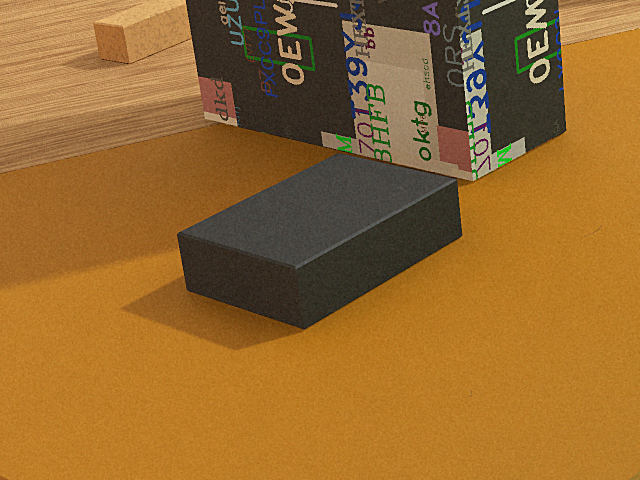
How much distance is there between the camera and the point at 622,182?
1.977ft

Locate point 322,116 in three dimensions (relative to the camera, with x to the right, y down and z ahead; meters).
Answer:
(0.001, -0.053, 0.671)

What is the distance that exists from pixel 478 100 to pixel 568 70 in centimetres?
13.5

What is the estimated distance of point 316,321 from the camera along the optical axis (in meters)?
0.524

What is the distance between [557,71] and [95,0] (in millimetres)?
409

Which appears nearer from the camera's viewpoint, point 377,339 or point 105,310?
point 377,339

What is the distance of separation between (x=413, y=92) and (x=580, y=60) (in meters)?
0.150

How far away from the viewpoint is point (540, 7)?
2.060 ft

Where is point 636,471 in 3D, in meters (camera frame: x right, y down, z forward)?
(0.086, 0.063, 0.421)

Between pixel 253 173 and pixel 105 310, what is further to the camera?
pixel 253 173

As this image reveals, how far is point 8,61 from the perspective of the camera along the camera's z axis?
0.866 meters

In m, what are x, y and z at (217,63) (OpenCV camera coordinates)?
(-0.047, -0.081, 0.709)

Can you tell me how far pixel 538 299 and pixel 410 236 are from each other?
56mm

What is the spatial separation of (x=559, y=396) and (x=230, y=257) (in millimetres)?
132

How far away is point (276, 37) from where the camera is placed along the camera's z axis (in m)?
0.673

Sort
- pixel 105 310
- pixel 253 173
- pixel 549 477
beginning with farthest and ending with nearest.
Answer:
pixel 253 173, pixel 105 310, pixel 549 477

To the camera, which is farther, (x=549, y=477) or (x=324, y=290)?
(x=324, y=290)

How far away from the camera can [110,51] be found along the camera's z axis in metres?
0.837

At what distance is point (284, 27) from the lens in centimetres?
66.6

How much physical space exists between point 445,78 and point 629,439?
0.703ft

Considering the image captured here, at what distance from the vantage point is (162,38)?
84.4 cm

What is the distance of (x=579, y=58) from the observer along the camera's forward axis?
0.747 m

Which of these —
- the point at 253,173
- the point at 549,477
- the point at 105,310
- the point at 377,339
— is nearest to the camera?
the point at 549,477
